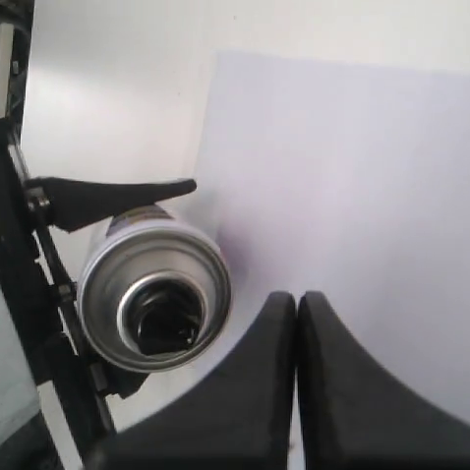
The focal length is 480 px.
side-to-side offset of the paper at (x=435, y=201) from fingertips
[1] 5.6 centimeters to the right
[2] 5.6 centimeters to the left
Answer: [1]
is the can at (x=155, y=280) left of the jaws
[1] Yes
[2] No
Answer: [1]
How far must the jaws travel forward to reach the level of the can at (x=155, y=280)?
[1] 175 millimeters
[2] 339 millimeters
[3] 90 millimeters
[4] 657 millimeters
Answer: [3]
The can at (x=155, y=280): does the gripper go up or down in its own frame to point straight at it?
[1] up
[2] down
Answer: [2]
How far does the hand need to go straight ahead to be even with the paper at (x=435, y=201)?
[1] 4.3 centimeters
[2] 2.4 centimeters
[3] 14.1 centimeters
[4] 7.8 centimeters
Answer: [4]
